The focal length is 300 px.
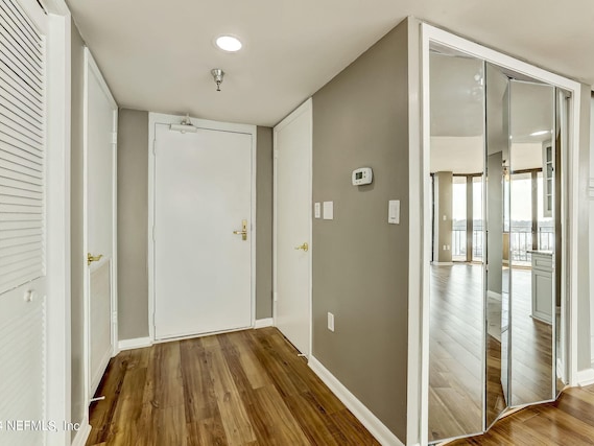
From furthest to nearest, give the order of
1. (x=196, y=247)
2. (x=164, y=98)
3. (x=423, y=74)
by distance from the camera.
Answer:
1. (x=196, y=247)
2. (x=164, y=98)
3. (x=423, y=74)

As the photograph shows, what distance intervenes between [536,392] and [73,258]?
291 centimetres

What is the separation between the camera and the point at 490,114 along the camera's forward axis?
5.74ft

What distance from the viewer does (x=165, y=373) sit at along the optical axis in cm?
236

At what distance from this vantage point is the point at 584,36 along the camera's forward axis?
1586 millimetres

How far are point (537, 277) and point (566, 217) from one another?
50cm

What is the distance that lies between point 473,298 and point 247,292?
220cm

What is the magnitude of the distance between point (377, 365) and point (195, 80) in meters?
2.24

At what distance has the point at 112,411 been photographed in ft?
6.21

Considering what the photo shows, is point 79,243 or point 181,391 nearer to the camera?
point 79,243

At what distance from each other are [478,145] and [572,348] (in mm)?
1690

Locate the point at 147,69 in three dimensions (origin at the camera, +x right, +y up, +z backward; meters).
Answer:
(-1.00, 1.03, -2.02)

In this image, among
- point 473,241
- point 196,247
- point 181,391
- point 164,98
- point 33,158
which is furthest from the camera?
point 196,247

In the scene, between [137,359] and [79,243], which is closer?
[79,243]

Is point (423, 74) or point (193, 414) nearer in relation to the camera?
point (423, 74)

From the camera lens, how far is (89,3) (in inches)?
55.0

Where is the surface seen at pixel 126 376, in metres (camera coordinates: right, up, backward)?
(-1.30, -1.17, -2.30)

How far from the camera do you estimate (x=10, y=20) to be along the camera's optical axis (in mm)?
1044

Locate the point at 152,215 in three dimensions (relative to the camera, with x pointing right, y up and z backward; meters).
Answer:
(-1.37, 0.07, -2.87)

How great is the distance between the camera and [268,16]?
147 centimetres

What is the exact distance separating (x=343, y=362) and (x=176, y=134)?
2.52 meters

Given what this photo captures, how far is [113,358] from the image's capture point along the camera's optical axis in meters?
2.59

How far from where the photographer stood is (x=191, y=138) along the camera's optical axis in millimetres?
3008
